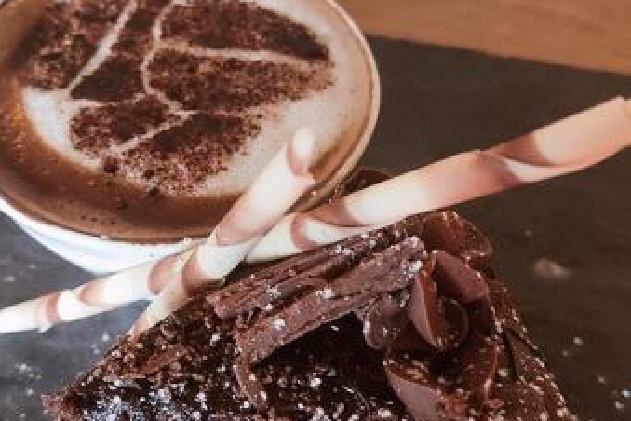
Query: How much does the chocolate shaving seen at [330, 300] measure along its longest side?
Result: approx. 0.043 m
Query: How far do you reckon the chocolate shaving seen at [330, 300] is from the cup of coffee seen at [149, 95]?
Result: approx. 0.094 m
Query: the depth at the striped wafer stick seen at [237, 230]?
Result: approx. 0.323 m
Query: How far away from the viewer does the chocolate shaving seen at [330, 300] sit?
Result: approx. 0.324 m
